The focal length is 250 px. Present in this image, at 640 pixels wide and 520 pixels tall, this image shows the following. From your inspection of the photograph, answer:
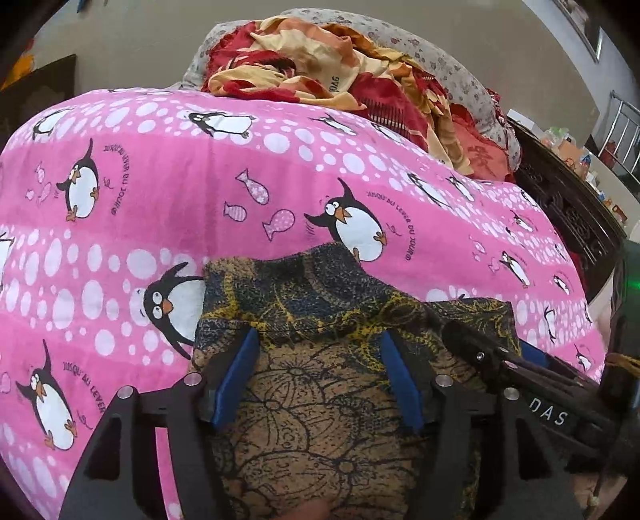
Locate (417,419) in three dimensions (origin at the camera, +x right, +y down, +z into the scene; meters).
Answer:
(0.030, 0.046, 0.062)

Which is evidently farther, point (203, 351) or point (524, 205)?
point (524, 205)

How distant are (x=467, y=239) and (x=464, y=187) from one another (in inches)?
6.15

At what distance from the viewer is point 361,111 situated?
12.16 inches

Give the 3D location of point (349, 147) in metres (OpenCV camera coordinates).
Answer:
(0.025, -0.103, 0.188)

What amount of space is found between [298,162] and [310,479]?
172 mm

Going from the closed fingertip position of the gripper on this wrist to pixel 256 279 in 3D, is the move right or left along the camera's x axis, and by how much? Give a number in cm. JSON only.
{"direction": "left", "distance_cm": 2.9}

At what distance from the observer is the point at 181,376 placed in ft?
0.328

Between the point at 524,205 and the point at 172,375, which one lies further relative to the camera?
the point at 524,205

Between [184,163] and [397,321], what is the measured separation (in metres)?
0.146

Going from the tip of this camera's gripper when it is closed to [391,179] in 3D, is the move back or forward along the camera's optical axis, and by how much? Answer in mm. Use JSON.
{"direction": "forward", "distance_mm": 52}

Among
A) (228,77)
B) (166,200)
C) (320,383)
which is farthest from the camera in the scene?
(228,77)

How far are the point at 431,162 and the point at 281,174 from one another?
9.62 inches

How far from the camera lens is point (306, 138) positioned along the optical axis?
17.1 centimetres

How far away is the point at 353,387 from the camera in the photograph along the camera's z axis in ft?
0.299

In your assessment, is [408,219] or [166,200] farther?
[408,219]

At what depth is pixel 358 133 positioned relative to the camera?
22.7cm

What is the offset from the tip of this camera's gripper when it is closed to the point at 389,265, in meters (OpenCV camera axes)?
(0.042, -0.038, 0.014)

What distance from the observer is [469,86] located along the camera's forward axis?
599 millimetres

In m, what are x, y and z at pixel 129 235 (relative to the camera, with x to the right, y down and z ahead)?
(-0.105, -0.019, 0.106)

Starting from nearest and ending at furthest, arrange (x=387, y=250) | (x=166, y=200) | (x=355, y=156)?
(x=166, y=200) < (x=387, y=250) < (x=355, y=156)

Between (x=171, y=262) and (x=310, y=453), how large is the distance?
0.111 meters

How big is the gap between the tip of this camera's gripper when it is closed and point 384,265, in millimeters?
55

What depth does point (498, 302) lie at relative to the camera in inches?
5.38

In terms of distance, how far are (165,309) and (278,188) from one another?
0.093m

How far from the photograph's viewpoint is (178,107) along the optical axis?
5.44 inches

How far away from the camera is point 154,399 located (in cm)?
6.2
